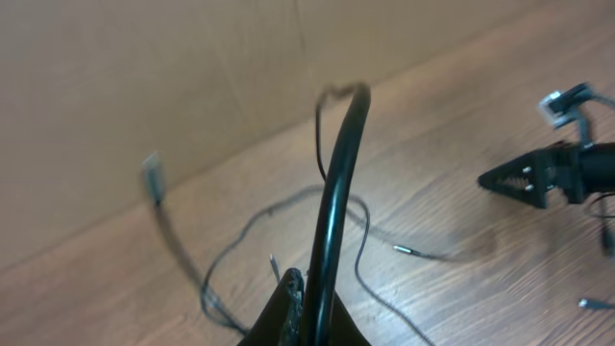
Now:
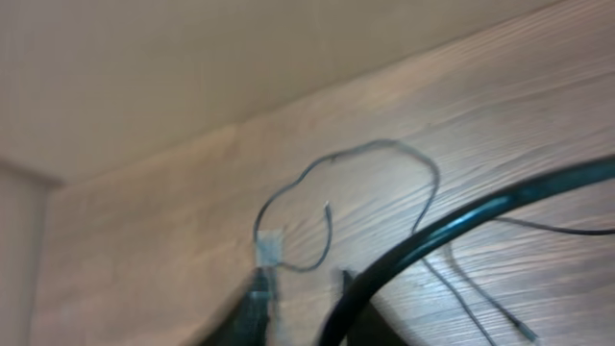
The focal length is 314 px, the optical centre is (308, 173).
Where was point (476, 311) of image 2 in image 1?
[425, 330]
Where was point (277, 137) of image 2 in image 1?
[212, 199]
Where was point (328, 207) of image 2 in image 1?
[273, 259]
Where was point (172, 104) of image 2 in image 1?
[95, 182]
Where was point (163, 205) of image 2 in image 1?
[94, 292]
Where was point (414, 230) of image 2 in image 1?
[356, 266]
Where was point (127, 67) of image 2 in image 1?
[39, 152]
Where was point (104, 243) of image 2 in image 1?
out of view
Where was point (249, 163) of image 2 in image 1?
[187, 230]
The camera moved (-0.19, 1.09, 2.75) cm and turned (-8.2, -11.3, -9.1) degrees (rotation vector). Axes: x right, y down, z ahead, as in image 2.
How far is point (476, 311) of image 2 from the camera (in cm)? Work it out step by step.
In image 1: (425, 330)
Lens distortion: small
With the camera's turn undone = (425, 330) rotated by (8.2, 11.3, 9.1) degrees = (467, 310)
Disparity in x = 467 − 476 = -9 px, too small to triangulate
Estimated depth ≈ 44.1 cm
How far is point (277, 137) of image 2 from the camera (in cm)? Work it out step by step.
In image 1: (212, 199)
Lens distortion: small
With the camera's turn undone = (212, 199) rotated by (8.2, 11.3, 9.1) degrees = (277, 144)
Disparity in y = 144 − 137 = 7 px, too small to triangulate
Estimated depth ≈ 62.8 cm
